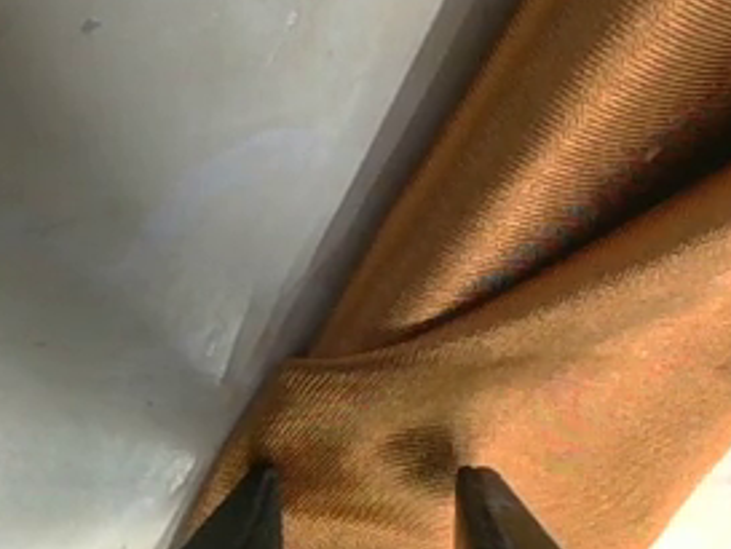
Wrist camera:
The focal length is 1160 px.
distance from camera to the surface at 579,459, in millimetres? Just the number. 164
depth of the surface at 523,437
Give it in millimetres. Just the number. 154
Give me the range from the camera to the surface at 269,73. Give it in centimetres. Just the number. 11.0
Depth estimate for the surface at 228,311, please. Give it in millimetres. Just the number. 129
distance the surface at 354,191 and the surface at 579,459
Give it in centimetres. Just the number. 6.1
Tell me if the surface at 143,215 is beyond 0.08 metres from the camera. Yes
